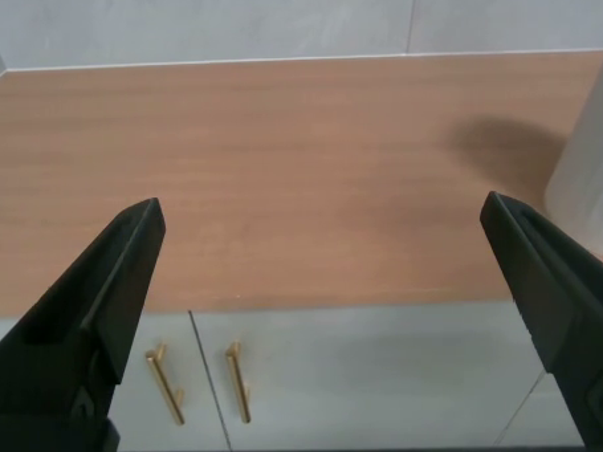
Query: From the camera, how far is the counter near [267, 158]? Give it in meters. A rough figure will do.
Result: roughly 0.56 m
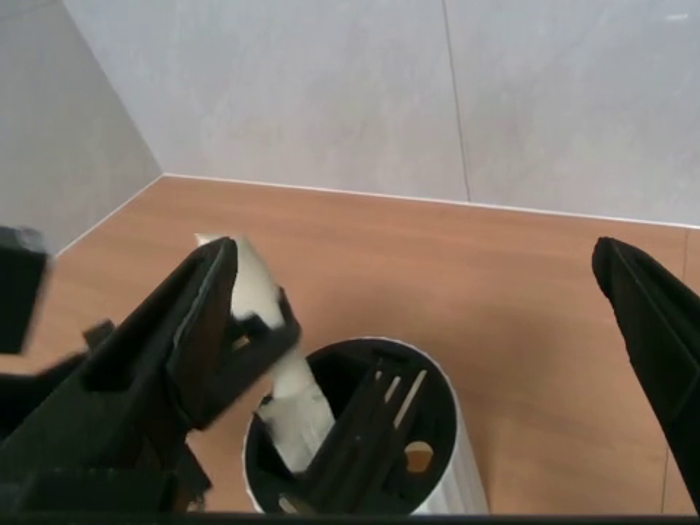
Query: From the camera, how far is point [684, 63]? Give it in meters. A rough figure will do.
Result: roughly 0.53 m
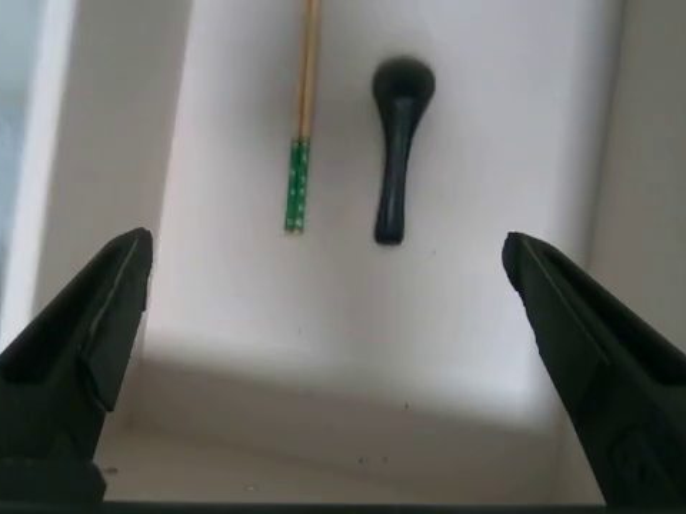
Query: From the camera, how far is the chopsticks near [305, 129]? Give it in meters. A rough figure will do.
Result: roughly 0.37 m
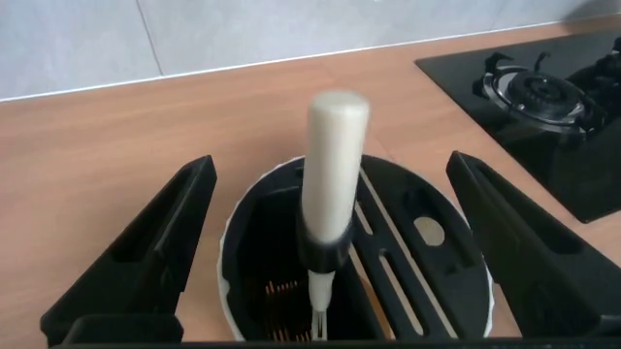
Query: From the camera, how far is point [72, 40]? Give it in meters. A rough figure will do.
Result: roughly 0.47 m
